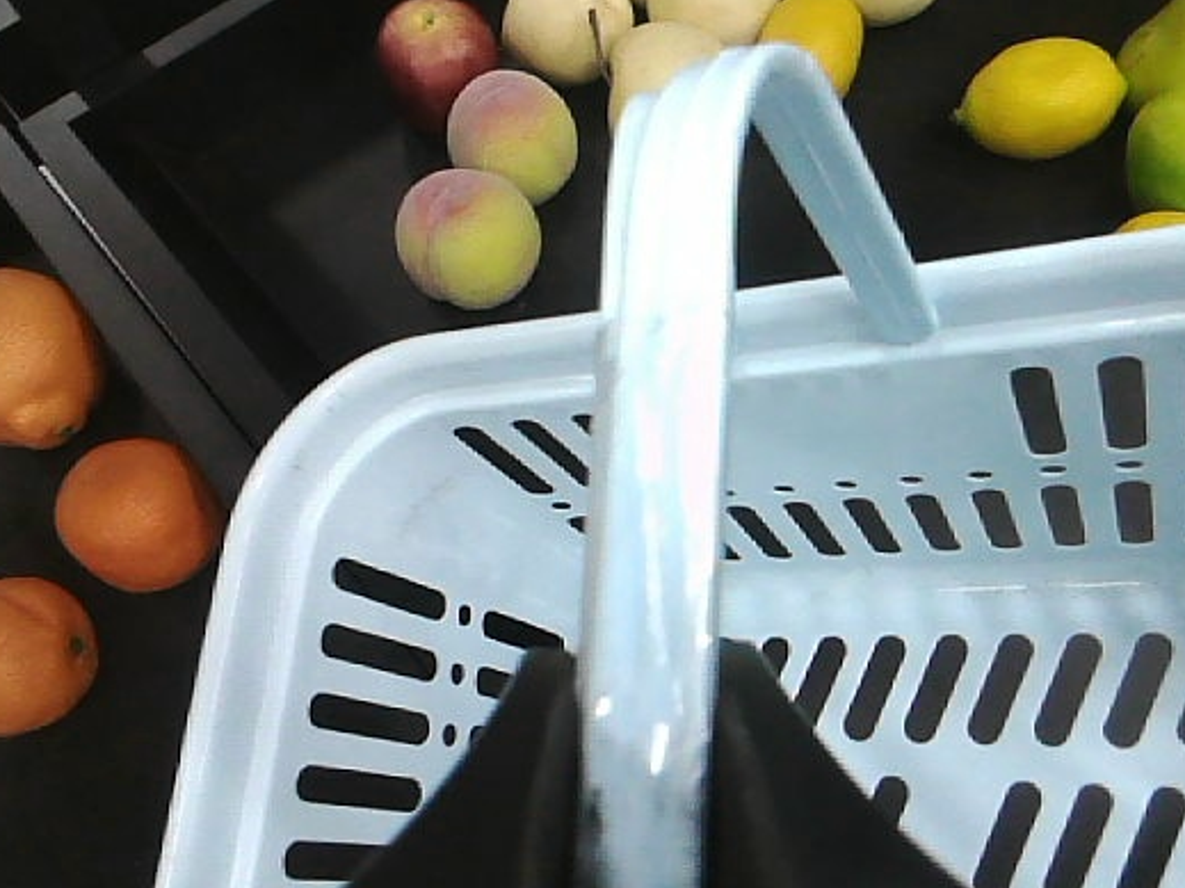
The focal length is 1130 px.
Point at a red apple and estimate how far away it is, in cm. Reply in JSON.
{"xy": [437, 49], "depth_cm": 67.4}
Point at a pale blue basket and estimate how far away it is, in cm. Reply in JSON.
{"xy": [275, 512], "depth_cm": 26.2}
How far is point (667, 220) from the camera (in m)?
0.123
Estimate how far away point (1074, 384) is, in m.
0.226
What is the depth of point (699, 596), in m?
0.108
